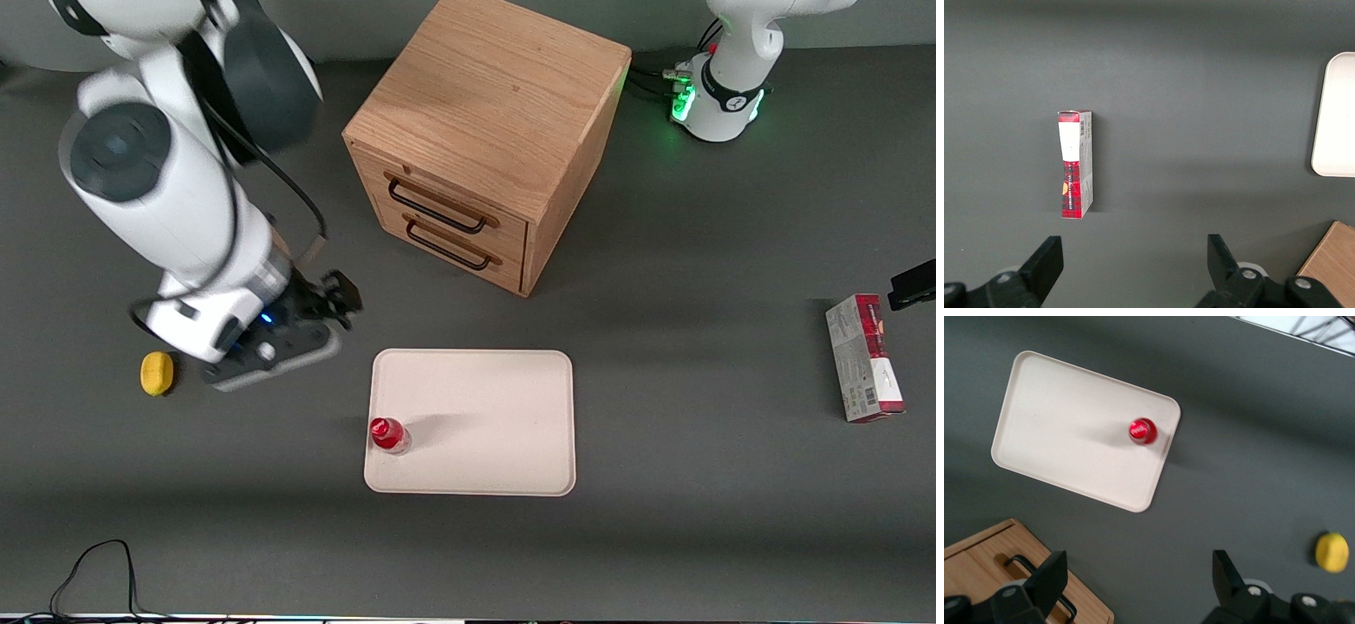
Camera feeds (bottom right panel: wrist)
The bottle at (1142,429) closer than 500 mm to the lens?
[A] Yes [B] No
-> [A]
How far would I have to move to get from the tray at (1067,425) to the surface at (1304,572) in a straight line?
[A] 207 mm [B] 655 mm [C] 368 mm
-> [B]
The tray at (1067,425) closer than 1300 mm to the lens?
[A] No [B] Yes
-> [B]
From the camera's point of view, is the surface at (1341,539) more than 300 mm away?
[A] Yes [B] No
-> [A]
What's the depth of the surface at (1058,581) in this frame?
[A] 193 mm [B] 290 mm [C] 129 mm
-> [C]
